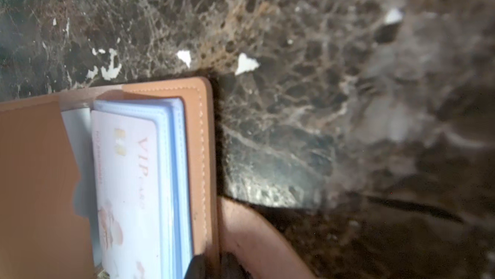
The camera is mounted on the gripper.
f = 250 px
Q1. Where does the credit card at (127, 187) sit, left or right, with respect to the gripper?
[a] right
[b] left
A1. b

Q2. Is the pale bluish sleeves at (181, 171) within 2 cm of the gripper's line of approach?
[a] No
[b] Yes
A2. a

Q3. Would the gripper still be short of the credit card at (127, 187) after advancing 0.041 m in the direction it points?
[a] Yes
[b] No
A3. b

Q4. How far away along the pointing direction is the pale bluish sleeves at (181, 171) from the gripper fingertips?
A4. 1.3 cm

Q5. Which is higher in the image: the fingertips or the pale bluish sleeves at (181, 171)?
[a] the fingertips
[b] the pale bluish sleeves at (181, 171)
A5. b

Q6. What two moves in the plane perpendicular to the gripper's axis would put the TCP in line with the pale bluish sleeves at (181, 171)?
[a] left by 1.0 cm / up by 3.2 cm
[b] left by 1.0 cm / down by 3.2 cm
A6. a

